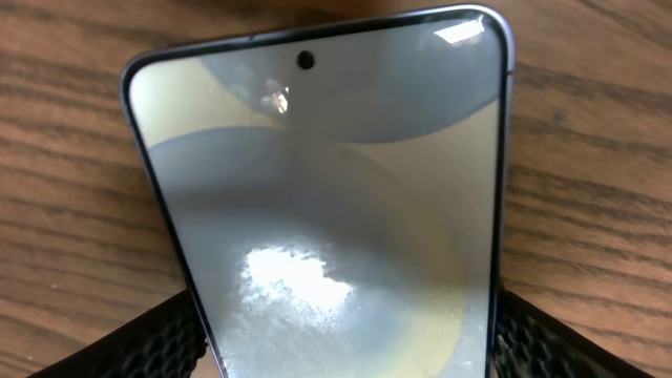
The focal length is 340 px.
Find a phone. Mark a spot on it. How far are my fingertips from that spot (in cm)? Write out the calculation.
Where the fingertips would meet: at (333, 310), depth ≈ 9.5 cm
Phone: at (320, 131), depth ≈ 6.9 cm
Forward = object depth - fingertip depth = 6.9 - 9.5 = -2.6 cm
Right of the fingertips ≈ -0.2 cm
Down from the fingertips ≈ -4.5 cm
Total distance = √(forward² + right² + down²) = √((-2.6)² + (-0.2)² + (-4.5)²) = 5.2 cm
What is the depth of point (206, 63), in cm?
6.6
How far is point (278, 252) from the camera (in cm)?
7.9
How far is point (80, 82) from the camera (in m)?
0.07
